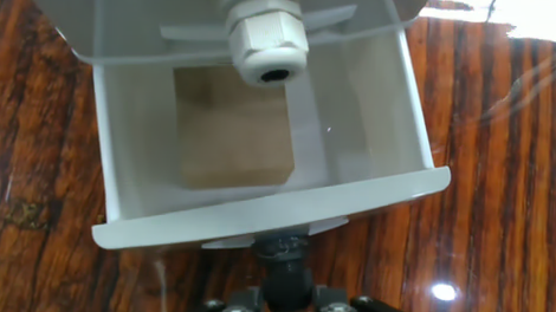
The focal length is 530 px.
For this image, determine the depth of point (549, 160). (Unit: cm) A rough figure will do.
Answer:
About 36 cm
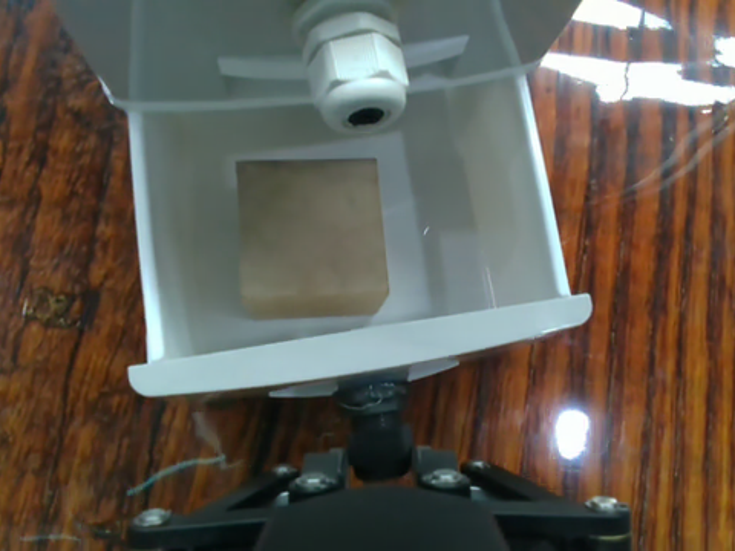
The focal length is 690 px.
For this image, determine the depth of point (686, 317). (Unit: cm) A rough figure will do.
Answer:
About 36 cm
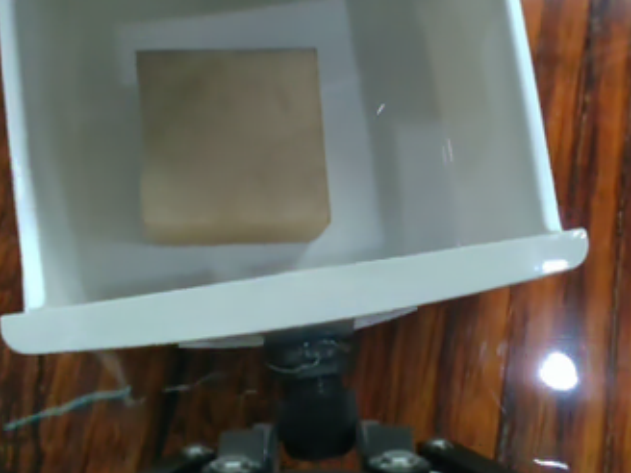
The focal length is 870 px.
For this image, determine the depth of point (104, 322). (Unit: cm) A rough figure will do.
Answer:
About 19 cm
